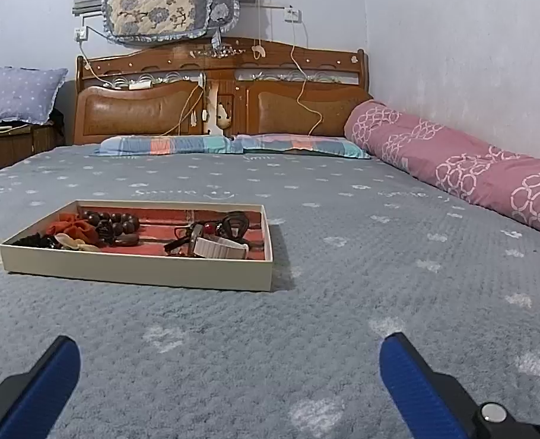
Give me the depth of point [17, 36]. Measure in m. Approx. 1.835 m.
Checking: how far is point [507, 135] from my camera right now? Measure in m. Approx. 0.998 m.
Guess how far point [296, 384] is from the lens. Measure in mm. Approx. 242 mm.
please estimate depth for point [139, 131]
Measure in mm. Approx. 1921 mm.
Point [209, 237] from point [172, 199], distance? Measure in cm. Approx. 31.2 cm.
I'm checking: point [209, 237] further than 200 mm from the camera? Yes.
